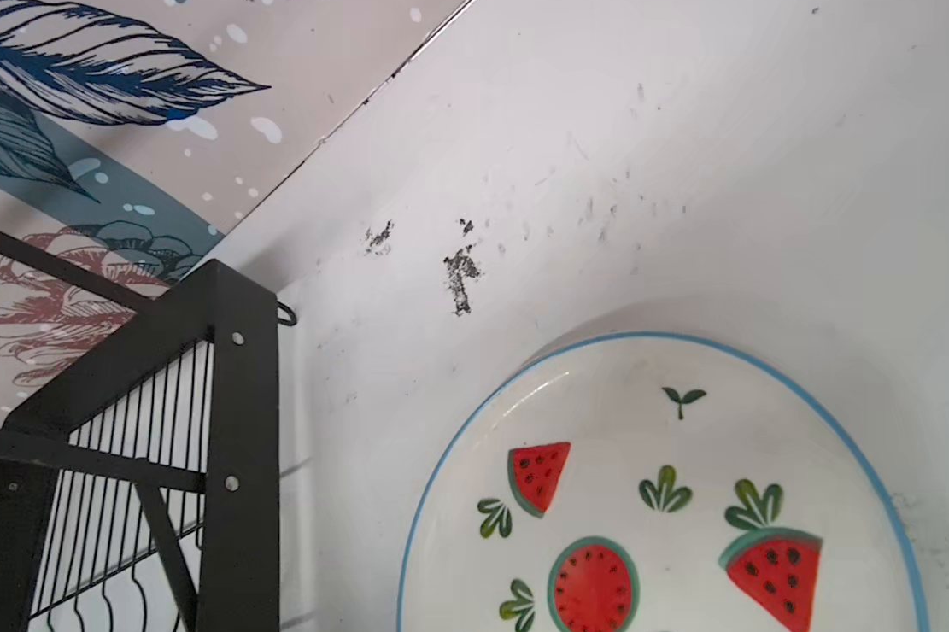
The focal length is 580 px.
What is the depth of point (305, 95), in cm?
51.3
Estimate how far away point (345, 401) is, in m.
0.384
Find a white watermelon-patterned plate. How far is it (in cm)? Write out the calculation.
Position in the image: (658, 545)
Edges: (399, 611), (925, 611)
Apparent span = 925 - 399 = 526 px
Real span ≈ 21.3 cm
Distance = focal length × real span / apparent span = 580 × 21.3 / 526 = 23.5 cm
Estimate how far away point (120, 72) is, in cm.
46.1
